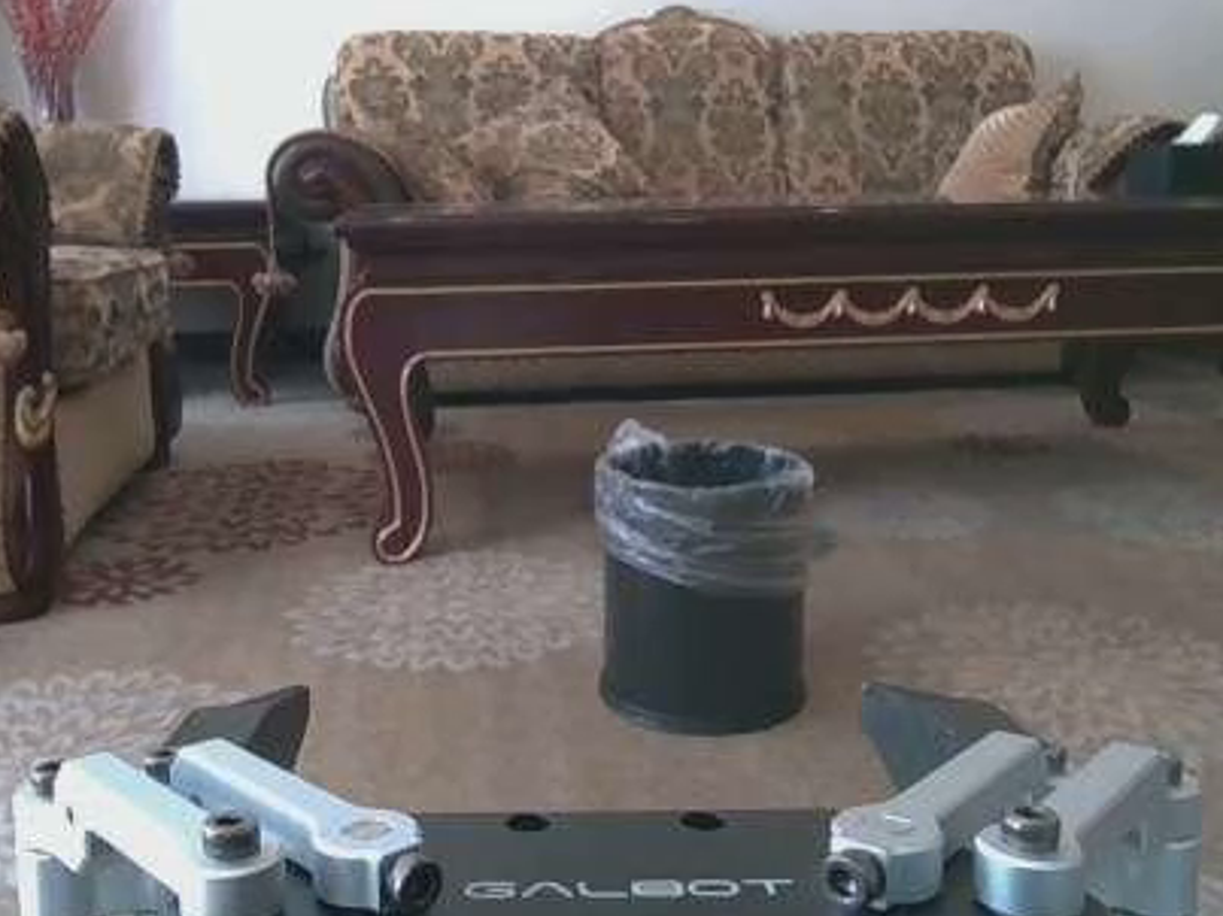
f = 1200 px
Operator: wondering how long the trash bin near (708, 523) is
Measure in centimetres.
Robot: 33.0 centimetres.
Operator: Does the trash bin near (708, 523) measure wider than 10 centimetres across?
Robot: Yes.
